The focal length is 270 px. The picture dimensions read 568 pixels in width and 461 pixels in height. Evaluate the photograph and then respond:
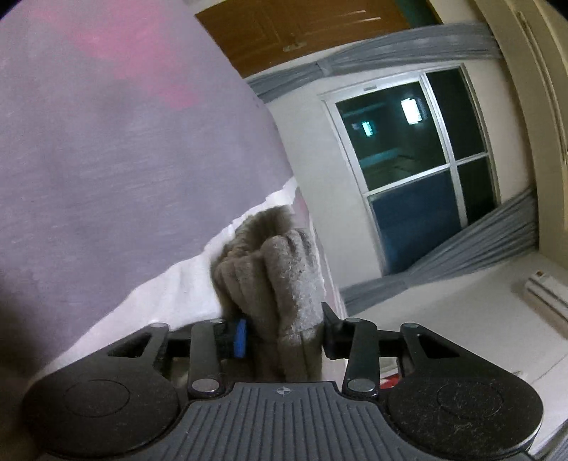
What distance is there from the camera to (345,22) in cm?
130.4

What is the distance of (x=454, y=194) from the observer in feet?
6.125

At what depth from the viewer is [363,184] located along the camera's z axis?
180.4 centimetres

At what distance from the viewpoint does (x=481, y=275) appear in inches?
80.73

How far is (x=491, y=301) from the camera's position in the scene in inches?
68.32

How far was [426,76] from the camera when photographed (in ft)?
5.013

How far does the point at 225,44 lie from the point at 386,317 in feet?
8.132

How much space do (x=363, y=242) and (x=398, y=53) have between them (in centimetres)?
144.4

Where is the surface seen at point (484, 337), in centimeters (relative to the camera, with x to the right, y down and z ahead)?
(149.0, 71.8, 148.3)

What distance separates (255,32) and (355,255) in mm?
1753

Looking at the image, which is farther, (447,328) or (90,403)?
(447,328)

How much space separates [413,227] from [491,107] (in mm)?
1365

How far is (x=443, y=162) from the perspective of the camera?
5.842 ft

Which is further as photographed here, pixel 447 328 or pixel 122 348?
pixel 447 328

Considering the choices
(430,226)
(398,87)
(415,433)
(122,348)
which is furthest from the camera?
(430,226)

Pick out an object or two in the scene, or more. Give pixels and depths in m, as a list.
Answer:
- pants (280,280): 0.125 m

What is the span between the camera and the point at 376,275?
2.024 m

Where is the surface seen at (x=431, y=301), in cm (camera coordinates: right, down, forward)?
(132.7, 54.3, 212.3)
